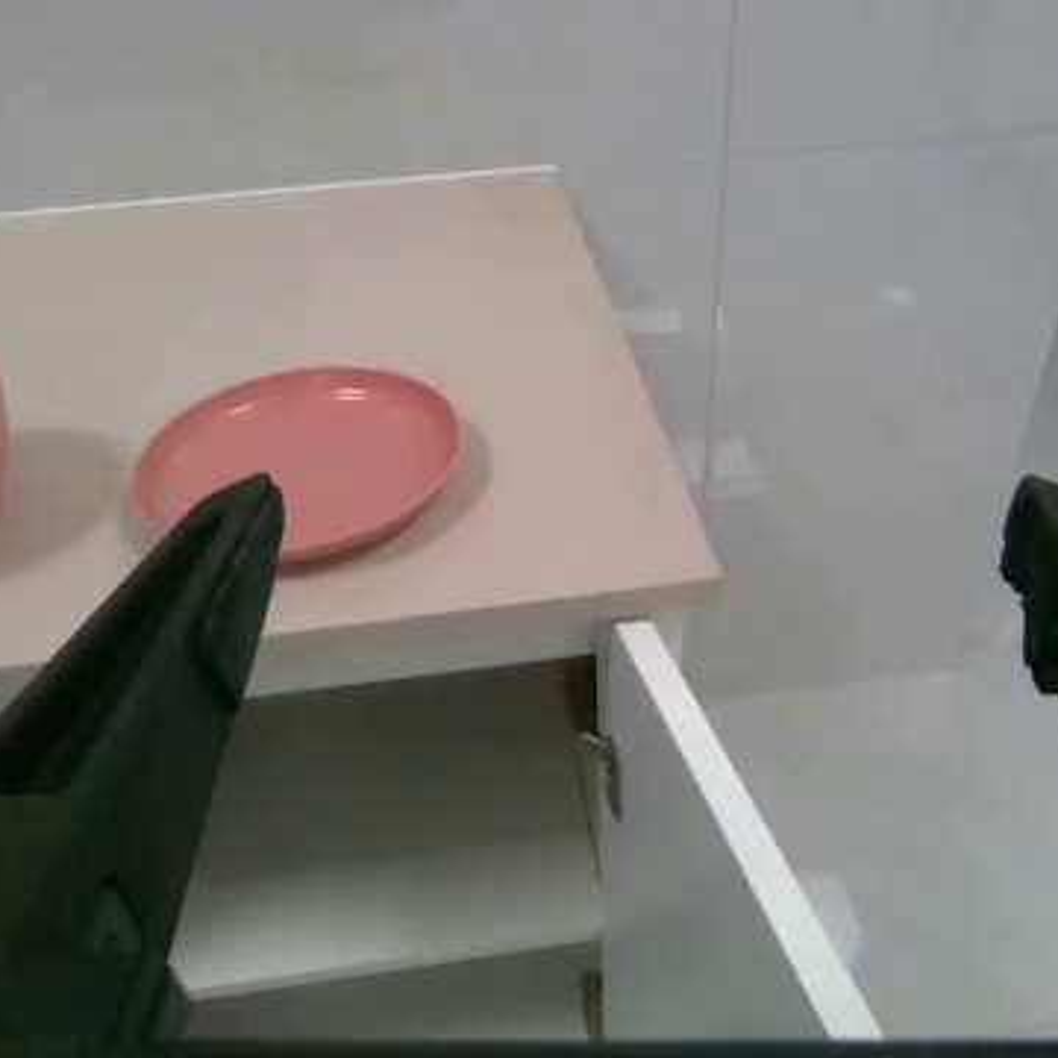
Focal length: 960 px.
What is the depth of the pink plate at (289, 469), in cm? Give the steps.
Real size ≈ 16.7 cm
Edge pixels: (137, 500), (460, 436)
Size in pixels = sqrt((460 - 137)^2 + (500 - 436)^2) = 329 px
Depth = focal length * real size / size in pixels = 960 * 16.7 / 329 = 48.7 cm
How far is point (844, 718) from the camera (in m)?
1.261
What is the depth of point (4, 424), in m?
0.476
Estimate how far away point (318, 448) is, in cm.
53.5
